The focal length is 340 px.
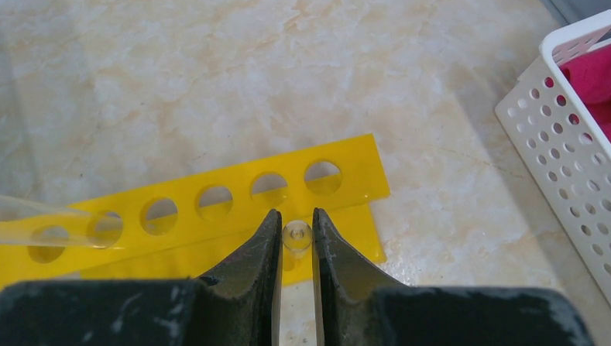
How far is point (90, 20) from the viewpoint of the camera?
1.106ft

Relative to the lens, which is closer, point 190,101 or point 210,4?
point 190,101

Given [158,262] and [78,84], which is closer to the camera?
[158,262]

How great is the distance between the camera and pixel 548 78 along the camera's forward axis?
8.99 inches

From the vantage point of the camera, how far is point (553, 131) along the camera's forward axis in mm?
237

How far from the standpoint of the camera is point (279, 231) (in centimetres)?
11.8

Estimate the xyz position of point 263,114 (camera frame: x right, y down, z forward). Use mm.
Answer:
(-38, -53, 304)

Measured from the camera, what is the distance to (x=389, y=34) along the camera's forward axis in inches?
12.71

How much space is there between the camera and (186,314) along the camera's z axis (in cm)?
3.4

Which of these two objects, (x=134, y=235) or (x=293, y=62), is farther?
(x=293, y=62)

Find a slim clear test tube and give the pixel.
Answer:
[296,237]

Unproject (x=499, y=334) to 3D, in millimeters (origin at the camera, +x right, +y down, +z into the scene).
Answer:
(18, 15, 31)

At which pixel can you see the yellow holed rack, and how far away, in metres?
(214, 204), 0.278 metres

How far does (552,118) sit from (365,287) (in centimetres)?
23.9

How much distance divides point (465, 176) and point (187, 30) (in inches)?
11.64

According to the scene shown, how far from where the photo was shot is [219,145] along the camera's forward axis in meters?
0.297

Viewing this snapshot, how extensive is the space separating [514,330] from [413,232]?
0.252 meters

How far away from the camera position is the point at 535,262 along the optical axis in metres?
0.262

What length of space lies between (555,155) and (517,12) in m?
0.169
